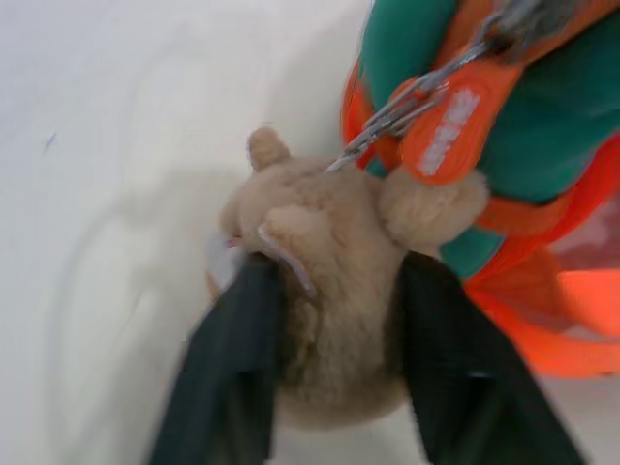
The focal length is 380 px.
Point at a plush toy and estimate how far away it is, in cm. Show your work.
Position in the image: (341, 228)
Edges: (308, 427), (361, 171)
Span in pixels = sqrt((361 - 308)**2 + (427 - 171)**2) = 261 px
Physical span ~ 5.8 cm
Depth = focal length * physical span / span in pixels = 380 * 5.8 / 261 = 8.4 cm
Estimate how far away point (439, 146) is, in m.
0.070
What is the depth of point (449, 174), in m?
0.072
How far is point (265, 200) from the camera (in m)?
0.086
